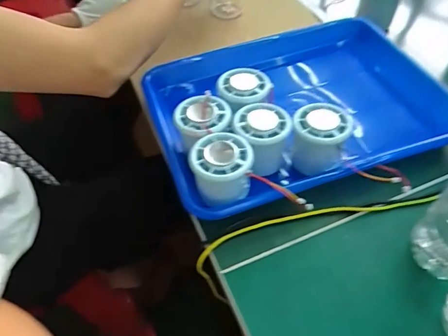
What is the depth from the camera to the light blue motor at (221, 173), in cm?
34.9
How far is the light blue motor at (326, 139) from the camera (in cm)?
37.6
